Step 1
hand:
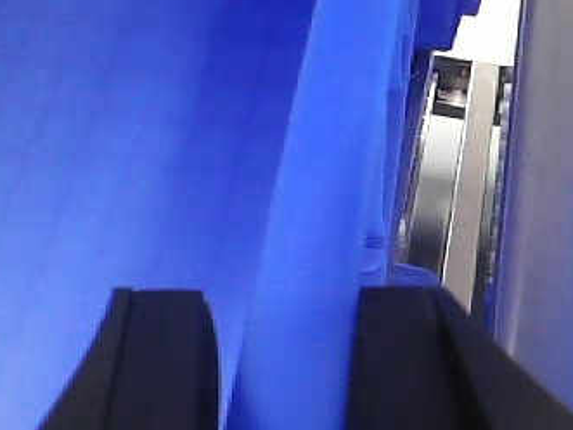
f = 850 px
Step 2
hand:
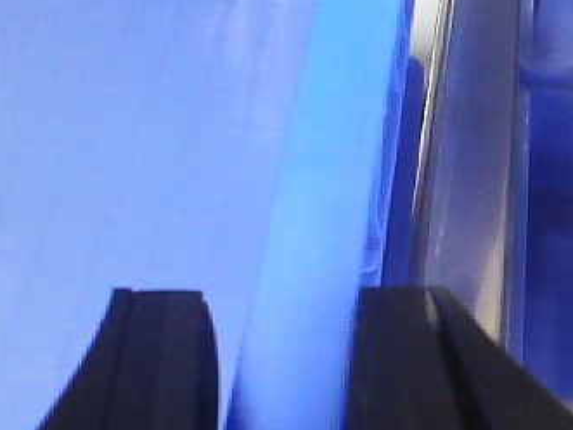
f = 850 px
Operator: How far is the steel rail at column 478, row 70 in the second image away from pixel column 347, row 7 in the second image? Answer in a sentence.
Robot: They're about 26.3 centimeters apart.
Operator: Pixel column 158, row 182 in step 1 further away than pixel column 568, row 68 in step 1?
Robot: no
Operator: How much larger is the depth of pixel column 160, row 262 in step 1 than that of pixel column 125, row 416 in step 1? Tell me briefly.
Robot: About 21.4 centimeters.
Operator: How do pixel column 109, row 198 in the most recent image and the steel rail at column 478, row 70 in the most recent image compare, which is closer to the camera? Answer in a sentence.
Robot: Pixel column 109, row 198 in the most recent image is closer.
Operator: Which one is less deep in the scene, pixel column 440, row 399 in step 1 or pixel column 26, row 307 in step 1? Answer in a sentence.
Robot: The nearer one is pixel column 440, row 399 in step 1.
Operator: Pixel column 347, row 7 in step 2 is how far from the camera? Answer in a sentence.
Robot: I'd estimate 15.6 centimeters.
